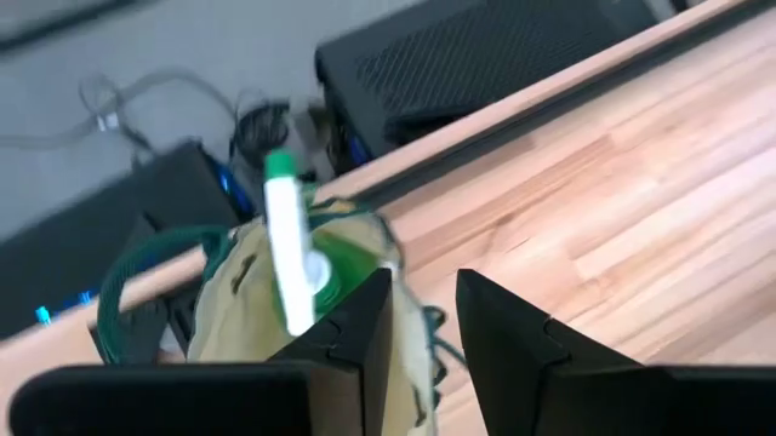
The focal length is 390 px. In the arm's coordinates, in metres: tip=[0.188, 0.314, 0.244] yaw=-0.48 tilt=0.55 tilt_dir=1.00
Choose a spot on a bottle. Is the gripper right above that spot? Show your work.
Bottle: pixel (291, 260)
Where the gripper would land: (388, 296)
Gap right in the picture ≈ -0.056 m
Gap up in the picture ≈ 0.016 m
Picture right, in the arm's axes = (cos(yaw), sin(yaw)) = (cos(-0.48), sin(-0.48)) = (0.887, -0.462)
Picture up, in the arm's axes = (-sin(yaw), cos(yaw)) = (0.462, 0.887)
Move = gap right · picture right + gap up · picture up = -0.056 · (0.887, -0.462) + 0.016 · (0.462, 0.887) = (-0.042, 0.040) m
New position = tip + move = (0.188, 0.314) + (-0.042, 0.040) = (0.146, 0.354) m
Distance to move = √((-0.042)² + 0.040²) = 0.058 m
Lined up (within 0.02 m)? 0.058 ≥ 0.02, so no
